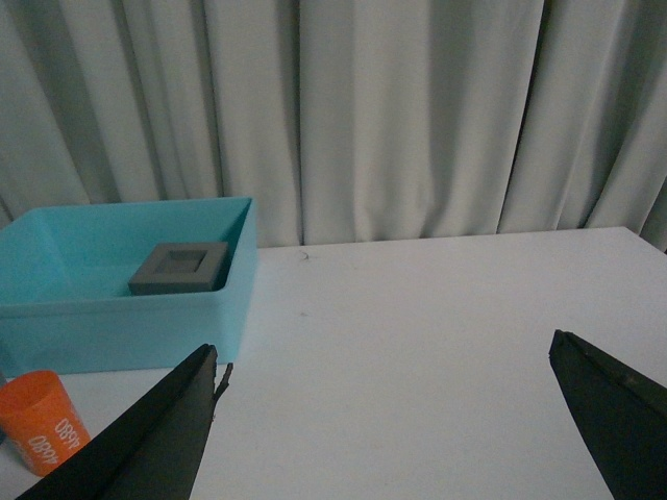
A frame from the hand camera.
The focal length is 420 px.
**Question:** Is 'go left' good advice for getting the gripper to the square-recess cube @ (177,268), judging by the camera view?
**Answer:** yes

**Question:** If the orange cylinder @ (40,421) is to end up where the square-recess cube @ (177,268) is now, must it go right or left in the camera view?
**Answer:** right

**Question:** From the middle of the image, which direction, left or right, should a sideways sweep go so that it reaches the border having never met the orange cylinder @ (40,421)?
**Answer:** right

